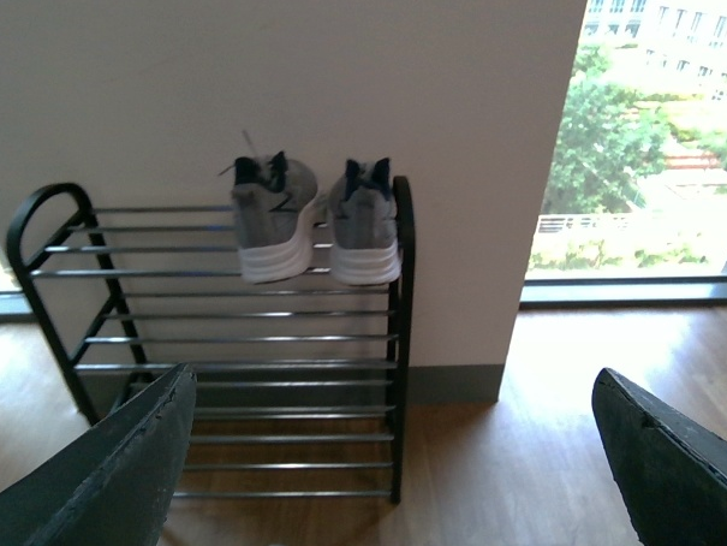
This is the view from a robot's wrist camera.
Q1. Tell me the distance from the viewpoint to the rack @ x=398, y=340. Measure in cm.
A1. Looking through the camera, the rack @ x=398, y=340 is about 58.2 cm away.

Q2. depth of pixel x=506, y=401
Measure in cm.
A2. The z-distance from the camera to pixel x=506, y=401 is 102.1 cm.

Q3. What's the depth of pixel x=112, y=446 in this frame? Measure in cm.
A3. Measured from the camera, pixel x=112, y=446 is 7.1 cm away.

